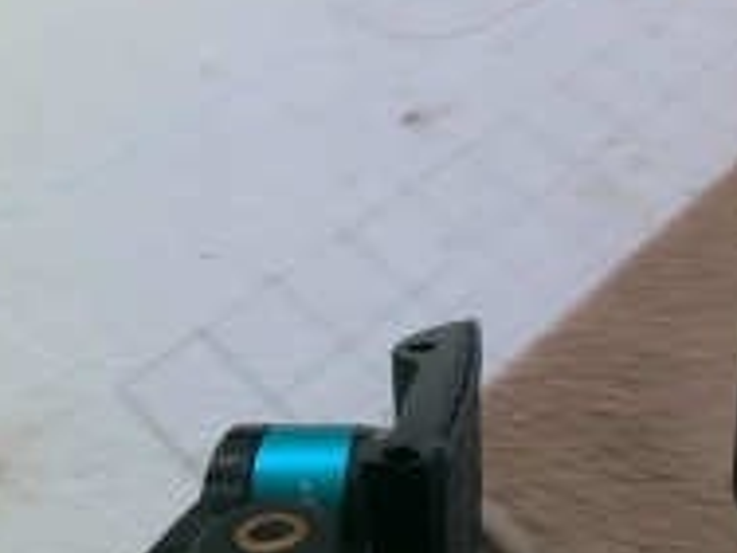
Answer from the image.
Measured point to point, the surface at (182, 88) and the surface at (284, 88) are 1.0 inches apart.
Relative to the camera, the surface at (107, 60) sits at a depth of 9.6 inches.
The depth of the surface at (284, 88) is 9.3 inches.
